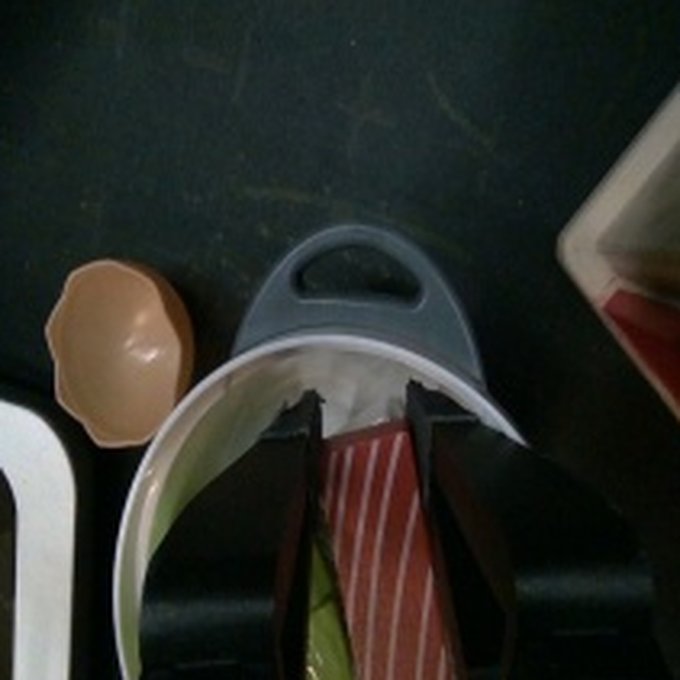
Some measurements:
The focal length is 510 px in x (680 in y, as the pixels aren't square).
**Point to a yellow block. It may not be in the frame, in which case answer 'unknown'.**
unknown

**Point column 497, row 78 — depth?**
about 13.9 centimetres

